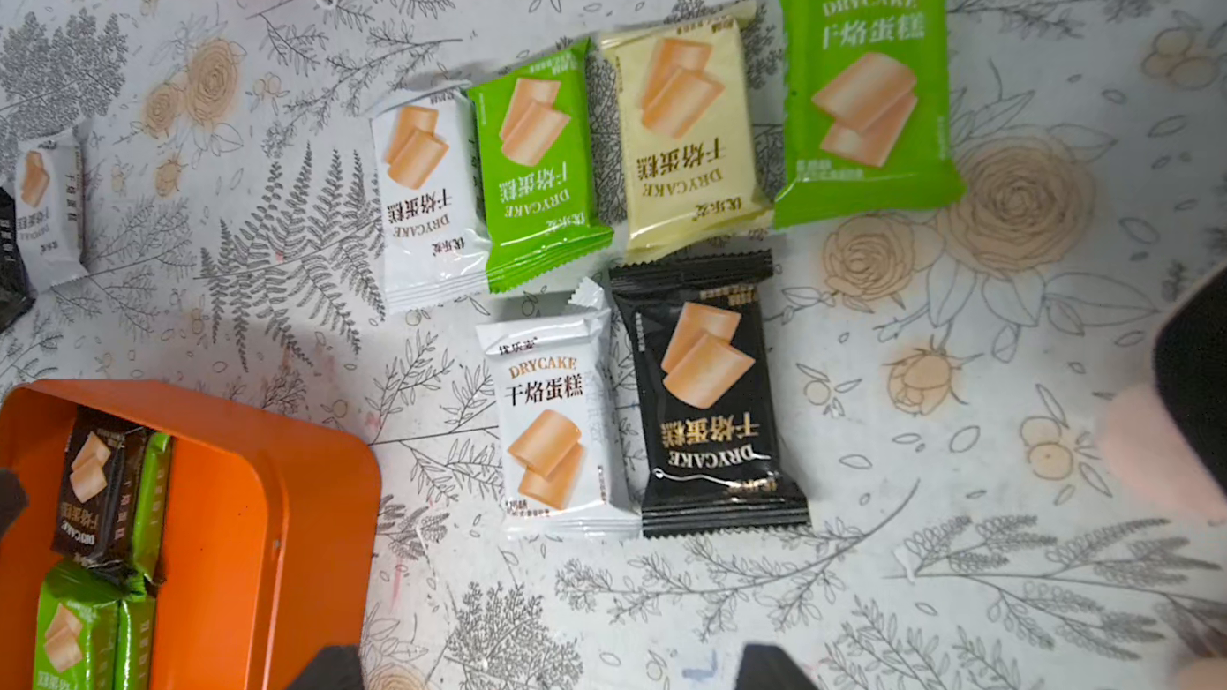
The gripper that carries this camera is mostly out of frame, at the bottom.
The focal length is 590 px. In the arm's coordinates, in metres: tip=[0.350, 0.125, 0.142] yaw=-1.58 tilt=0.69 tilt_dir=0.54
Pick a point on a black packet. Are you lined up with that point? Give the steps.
Black packet: at (718, 484)
Going straight down, the gripper lands at: (685, 539)
Offset right in the picture ≈ 0.012 m
Offset up in the picture ≈ 0.017 m
Picture right, in the arm's axes = (cos(yaw), sin(yaw)) = (cos(-1.58), sin(-1.58)) = (-0.009, -1.000)
Picture up, in the arm's axes = (-sin(yaw), cos(yaw)) = (1.000, -0.009)
Move = offset right × picture right + offset up × picture up = 0.012 × (-0.009, -1.000) + 0.017 × (1.000, -0.009) = (0.017, -0.012) m
New position = tip + move = (0.350, 0.125) + (0.017, -0.012) = (0.367, 0.113) m
Distance to move = √(0.017² + (-0.012)²) = 0.021 m
Lined up (within 0.02 m)? 0.021 ≥ 0.02, so no
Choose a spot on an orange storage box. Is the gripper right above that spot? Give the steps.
Orange storage box: at (271, 481)
Going straight down, the gripper lands at: (685, 539)
Offset right in the picture ≈ -0.140 m
Offset up in the picture ≈ 0.015 m
Picture right, in the arm's axes = (cos(yaw), sin(yaw)) = (cos(-1.58), sin(-1.58)) = (-0.009, -1.000)
Picture up, in the arm's axes = (-sin(yaw), cos(yaw)) = (1.000, -0.009)
Move = offset right × picture right + offset up × picture up = -0.140 × (-0.009, -1.000) + 0.015 × (1.000, -0.009) = (0.016, 0.140) m
New position = tip + move = (0.350, 0.125) + (0.016, 0.140) = (0.366, 0.265) m
Distance to move = √(0.016² + 0.140²) = 0.141 m
Lined up (within 0.02 m)? 0.141 ≥ 0.02, so no
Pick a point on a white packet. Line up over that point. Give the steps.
White packet: at (425, 131)
Going straight down, the gripper lands at: (685, 539)
Offset right in the picture ≈ -0.101 m
Offset up in the picture ≈ 0.145 m
Picture right, in the arm's axes = (cos(yaw), sin(yaw)) = (cos(-1.58), sin(-1.58)) = (-0.009, -1.000)
Picture up, in the arm's axes = (-sin(yaw), cos(yaw)) = (1.000, -0.009)
Move = offset right × picture right + offset up × picture up = -0.101 × (-0.009, -1.000) + 0.145 × (1.000, -0.009) = (0.146, 0.100) m
New position = tip + move = (0.350, 0.125) + (0.146, 0.100) = (0.496, 0.225) m
Distance to move = √(0.146² + 0.100²) = 0.177 m
Lined up before moving (within 0.02 m)? 0.177 ≥ 0.02, so no
